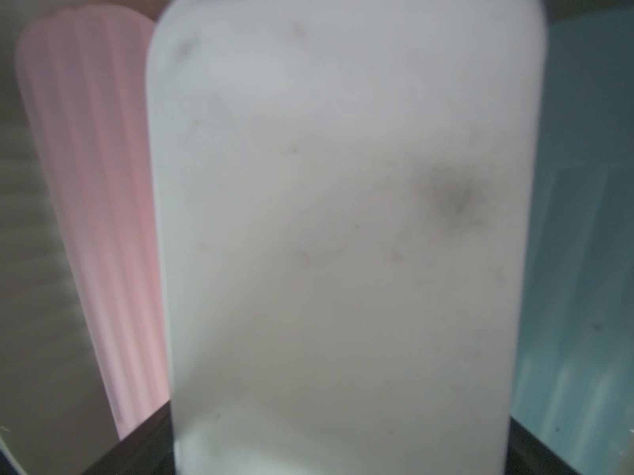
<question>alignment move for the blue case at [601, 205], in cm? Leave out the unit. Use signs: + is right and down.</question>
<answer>[8.7, -6.1]</answer>
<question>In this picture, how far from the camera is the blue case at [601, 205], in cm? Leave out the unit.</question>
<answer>8.2</answer>
